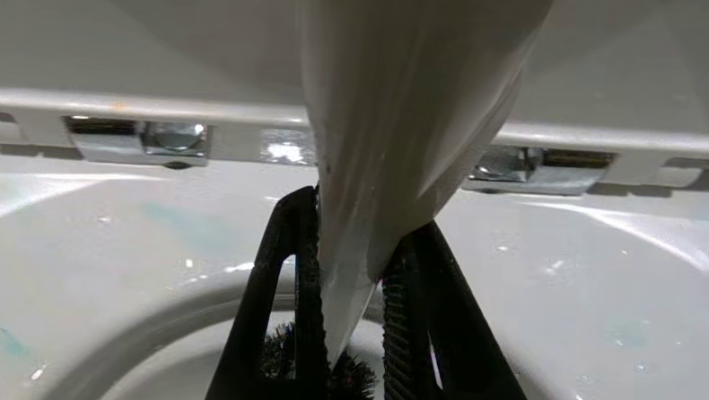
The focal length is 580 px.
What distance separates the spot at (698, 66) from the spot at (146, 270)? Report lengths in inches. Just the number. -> 8.7
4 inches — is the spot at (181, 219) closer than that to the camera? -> no
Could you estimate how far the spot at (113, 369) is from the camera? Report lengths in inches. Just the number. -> 10.2
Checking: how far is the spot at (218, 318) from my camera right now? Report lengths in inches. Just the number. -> 11.3
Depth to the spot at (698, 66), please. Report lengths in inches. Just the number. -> 8.4
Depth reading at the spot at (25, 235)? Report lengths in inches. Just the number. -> 9.4
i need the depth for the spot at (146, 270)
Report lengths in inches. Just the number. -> 9.5
